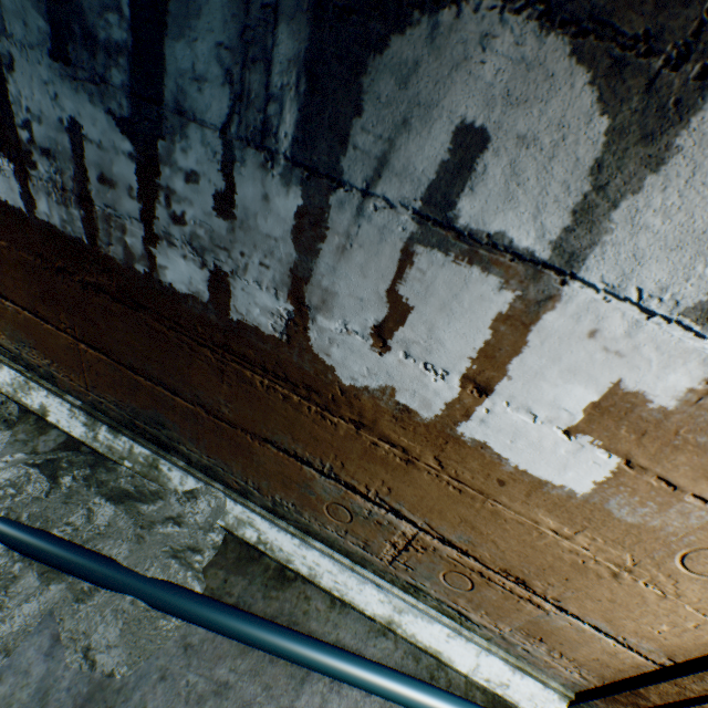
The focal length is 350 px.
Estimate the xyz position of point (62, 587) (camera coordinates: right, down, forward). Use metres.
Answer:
(-1.10, 0.89, 1.34)

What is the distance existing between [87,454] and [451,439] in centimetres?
177

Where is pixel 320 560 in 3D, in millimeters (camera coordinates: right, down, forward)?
(-150, 920, 1578)

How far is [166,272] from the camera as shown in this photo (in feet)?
3.65

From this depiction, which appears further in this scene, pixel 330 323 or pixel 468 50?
pixel 330 323

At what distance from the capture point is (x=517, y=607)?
1288 millimetres

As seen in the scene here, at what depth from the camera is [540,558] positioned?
3.68 ft

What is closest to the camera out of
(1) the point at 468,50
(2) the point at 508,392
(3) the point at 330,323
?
(1) the point at 468,50

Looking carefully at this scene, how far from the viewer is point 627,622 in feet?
3.67

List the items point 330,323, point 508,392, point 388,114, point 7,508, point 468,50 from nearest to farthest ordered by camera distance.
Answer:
point 468,50, point 388,114, point 508,392, point 330,323, point 7,508

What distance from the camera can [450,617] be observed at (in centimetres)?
149

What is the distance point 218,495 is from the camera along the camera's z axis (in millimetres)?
1632

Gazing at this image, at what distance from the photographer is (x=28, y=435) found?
173 cm

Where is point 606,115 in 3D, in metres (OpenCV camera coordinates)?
(0.41, -0.39, 0.57)

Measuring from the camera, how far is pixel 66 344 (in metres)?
1.55

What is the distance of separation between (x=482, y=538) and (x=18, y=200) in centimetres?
193

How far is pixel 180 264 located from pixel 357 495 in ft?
3.23

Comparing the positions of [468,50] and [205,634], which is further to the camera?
[205,634]

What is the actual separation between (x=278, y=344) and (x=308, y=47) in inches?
27.9

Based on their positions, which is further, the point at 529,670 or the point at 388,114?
the point at 529,670

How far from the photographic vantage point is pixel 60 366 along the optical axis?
1.67 metres

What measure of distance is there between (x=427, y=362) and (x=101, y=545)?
5.04ft

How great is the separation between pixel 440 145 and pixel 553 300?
39 cm
